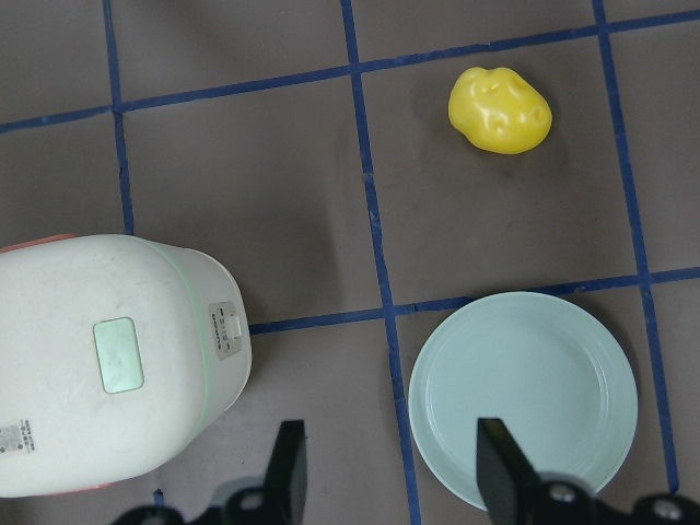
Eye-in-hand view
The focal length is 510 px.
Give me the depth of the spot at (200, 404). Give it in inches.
Roughly 13.4 in from the viewpoint.
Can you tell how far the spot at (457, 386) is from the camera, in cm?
The spot at (457, 386) sits about 46.4 cm away.
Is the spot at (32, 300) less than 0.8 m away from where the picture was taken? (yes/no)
yes
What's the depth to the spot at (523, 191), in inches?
I'd say 18.7 in.
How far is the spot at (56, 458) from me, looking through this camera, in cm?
Approximately 31.5 cm.
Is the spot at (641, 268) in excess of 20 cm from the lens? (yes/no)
yes
